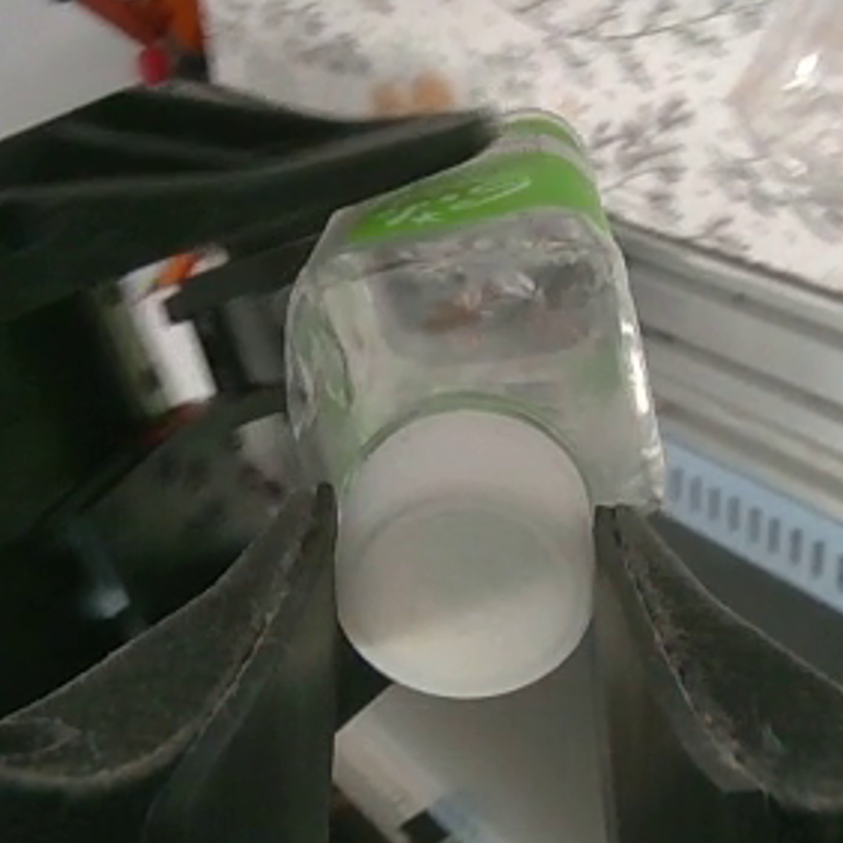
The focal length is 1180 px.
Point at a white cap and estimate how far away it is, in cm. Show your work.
Pixel: (458, 608)
Edge pixels: (464, 411), (464, 698)
Size in pixels = 698 - 411 = 287 px
Actual size ≈ 3.5 cm
Depth = focal length * actual size / size in pixels = 1180 * 3.5 / 287 = 14.4 cm
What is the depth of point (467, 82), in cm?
54.6
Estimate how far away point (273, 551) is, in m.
0.120
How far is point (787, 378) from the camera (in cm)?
45.3
